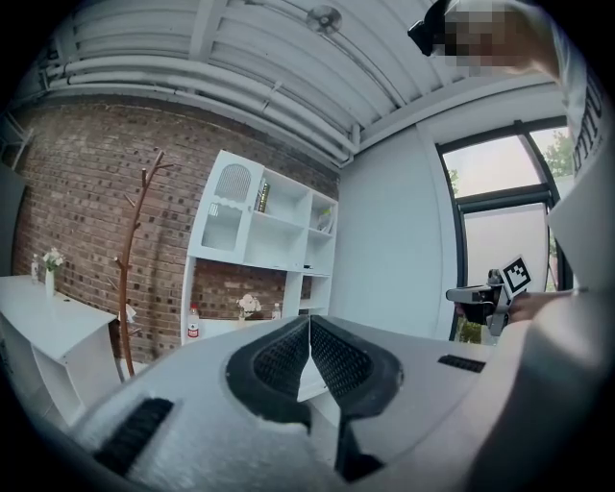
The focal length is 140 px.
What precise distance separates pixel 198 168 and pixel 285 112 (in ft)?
3.069

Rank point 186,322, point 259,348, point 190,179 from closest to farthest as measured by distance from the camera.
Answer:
point 259,348, point 186,322, point 190,179

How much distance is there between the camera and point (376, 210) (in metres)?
1.296

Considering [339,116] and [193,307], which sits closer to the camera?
[193,307]

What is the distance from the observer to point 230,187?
2.478 feet

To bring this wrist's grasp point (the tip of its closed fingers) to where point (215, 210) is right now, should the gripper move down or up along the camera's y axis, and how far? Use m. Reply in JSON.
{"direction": "up", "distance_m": 0.242}

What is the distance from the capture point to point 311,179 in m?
1.541

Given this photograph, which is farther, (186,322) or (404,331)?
(404,331)

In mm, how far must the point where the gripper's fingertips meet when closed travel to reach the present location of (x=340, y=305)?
1447

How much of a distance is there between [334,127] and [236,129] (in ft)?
3.631

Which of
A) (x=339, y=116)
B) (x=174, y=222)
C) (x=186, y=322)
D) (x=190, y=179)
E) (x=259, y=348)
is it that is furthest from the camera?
(x=339, y=116)

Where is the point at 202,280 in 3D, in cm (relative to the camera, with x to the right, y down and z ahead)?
(-75.5, 25.0, 88.9)

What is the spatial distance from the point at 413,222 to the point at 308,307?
1.047 metres

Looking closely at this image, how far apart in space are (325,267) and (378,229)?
1.974 feet

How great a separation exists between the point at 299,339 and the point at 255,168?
99.5 centimetres

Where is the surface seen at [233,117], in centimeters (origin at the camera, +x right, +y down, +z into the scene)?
(-72.4, -125.3, 105.2)

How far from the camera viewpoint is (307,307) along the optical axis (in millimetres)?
1024

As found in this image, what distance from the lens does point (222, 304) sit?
3.119 ft

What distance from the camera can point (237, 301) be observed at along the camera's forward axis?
1018mm

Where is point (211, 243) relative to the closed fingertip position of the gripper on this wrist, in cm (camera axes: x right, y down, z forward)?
(-51.7, -6.3, 57.8)

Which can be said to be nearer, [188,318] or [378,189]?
[188,318]

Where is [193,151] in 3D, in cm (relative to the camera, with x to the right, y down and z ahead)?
(-92.7, -76.4, 87.0)

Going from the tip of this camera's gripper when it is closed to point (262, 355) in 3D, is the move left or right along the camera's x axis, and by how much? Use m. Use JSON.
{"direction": "left", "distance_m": 0.030}

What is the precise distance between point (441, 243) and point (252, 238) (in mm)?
1372

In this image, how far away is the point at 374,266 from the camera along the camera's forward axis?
120.7cm

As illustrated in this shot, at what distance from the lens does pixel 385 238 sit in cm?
116.8

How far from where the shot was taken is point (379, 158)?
1.358 m
